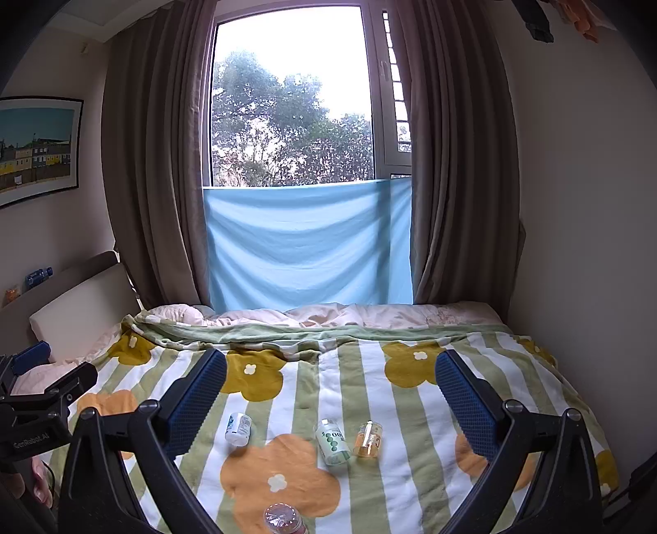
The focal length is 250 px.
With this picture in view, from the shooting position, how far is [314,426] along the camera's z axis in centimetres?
58.4

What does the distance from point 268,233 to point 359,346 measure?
71.4 centimetres

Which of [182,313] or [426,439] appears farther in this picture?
[182,313]

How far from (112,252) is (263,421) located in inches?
46.02

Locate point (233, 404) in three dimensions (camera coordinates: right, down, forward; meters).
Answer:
(-0.276, 0.369, 0.643)

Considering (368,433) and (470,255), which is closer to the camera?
(368,433)

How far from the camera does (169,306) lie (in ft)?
3.20

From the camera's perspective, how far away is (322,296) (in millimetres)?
1342

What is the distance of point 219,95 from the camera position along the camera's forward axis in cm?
99.7

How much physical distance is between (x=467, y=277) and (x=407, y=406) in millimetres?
798

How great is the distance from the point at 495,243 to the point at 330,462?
112.8 centimetres

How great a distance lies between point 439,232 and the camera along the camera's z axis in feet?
3.30

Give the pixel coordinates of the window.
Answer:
(291,102)

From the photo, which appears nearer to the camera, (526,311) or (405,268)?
(526,311)

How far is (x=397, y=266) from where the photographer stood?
1306 mm

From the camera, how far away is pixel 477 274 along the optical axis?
111.0cm

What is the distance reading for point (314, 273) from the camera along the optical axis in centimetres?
129.6

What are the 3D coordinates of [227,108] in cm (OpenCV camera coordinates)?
(-52.8, -90.0, 103.0)
